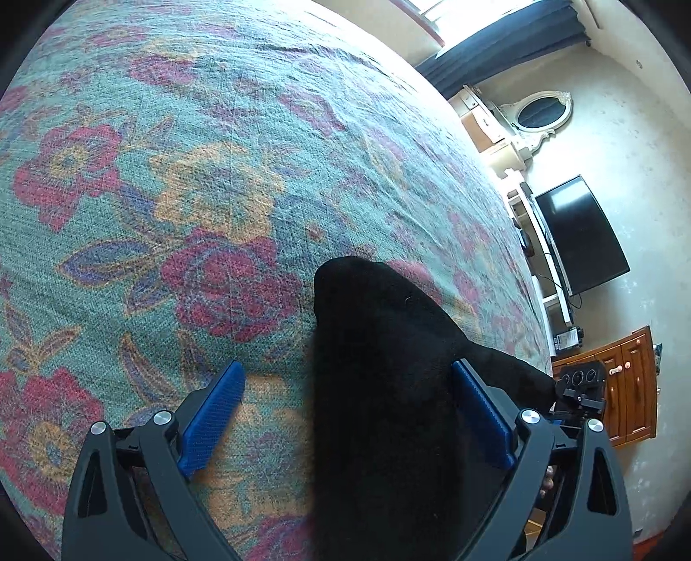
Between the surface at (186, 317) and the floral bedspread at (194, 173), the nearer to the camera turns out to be the surface at (186, 317).
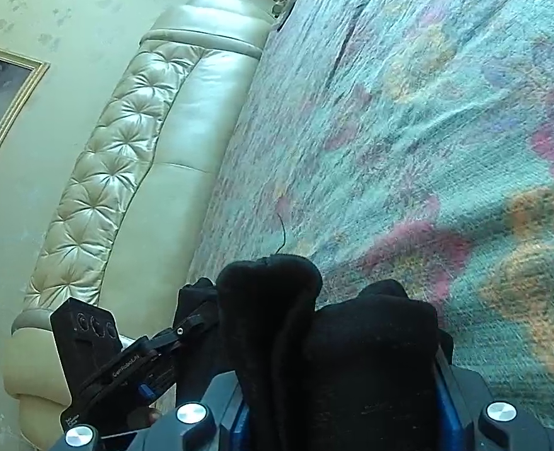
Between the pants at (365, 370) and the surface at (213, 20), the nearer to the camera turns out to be the pants at (365, 370).
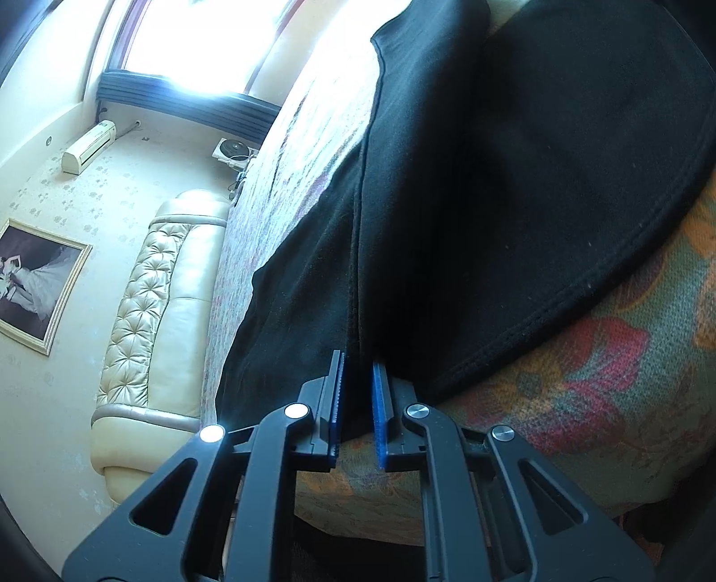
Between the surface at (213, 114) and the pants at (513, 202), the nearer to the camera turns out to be the pants at (513, 202).
